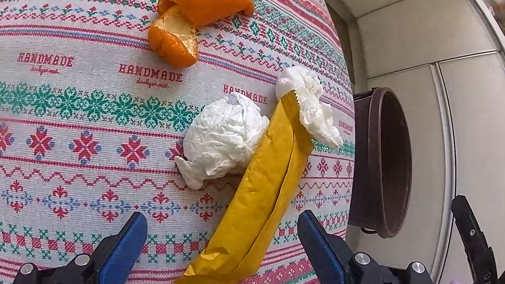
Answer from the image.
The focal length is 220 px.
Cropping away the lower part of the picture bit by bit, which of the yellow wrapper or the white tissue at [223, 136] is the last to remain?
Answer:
The white tissue.
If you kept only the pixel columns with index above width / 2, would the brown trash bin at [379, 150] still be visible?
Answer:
Yes.
